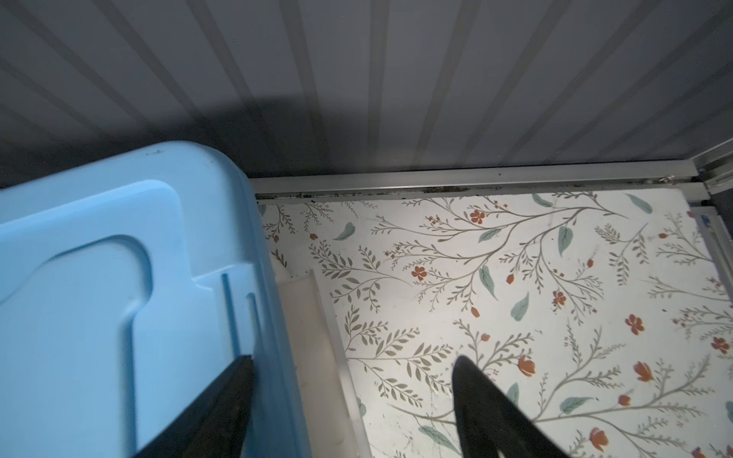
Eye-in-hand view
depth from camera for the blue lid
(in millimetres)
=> 106
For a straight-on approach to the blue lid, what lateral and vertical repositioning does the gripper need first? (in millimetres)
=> 87 to the left, 16 up
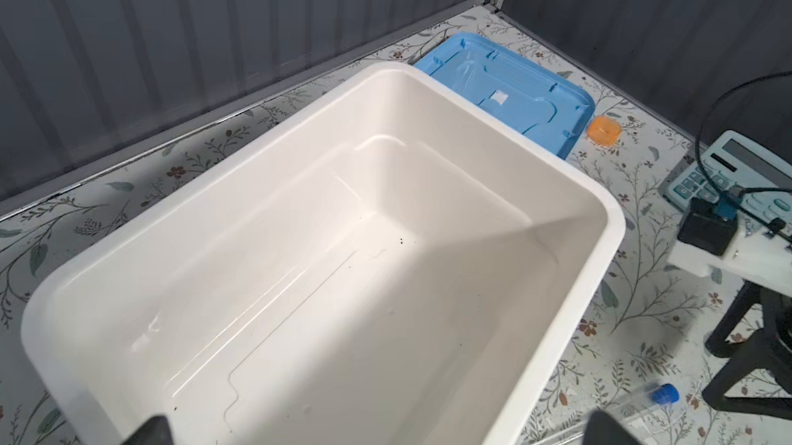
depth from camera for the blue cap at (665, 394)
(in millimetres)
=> 407
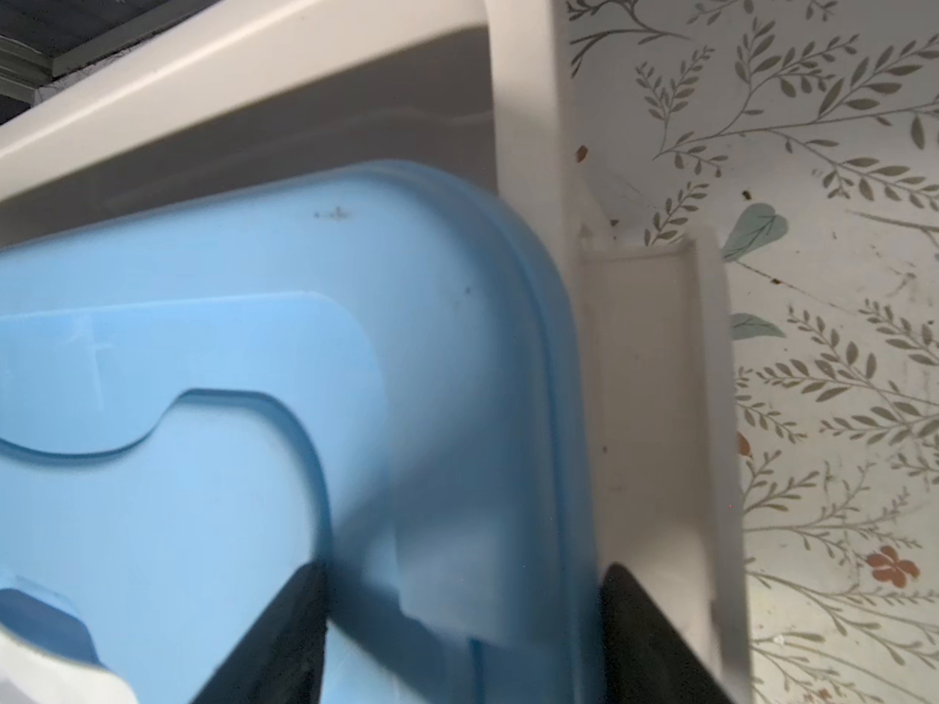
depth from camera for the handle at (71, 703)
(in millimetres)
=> 133
